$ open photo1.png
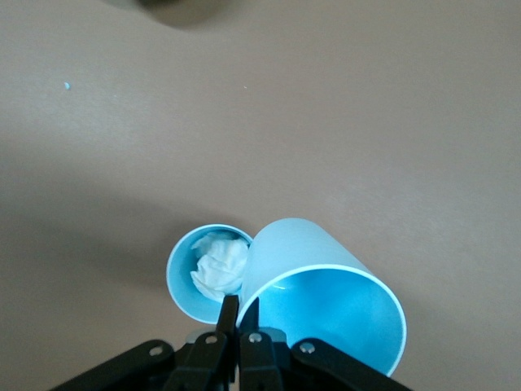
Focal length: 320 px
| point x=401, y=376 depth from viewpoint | 32.6 centimetres |
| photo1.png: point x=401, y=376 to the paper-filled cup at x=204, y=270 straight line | 23.4 centimetres |
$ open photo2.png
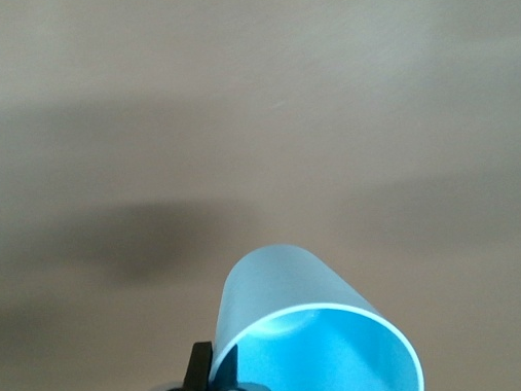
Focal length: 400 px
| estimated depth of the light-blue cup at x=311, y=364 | 19.1 centimetres |
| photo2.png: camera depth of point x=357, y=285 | 38.6 centimetres |
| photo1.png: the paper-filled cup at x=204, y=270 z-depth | 29.3 centimetres |
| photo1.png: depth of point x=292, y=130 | 33.1 centimetres |
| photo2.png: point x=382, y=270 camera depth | 38.5 centimetres |
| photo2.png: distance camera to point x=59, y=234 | 34.9 centimetres |
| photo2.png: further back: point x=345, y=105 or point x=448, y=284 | point x=448, y=284 |
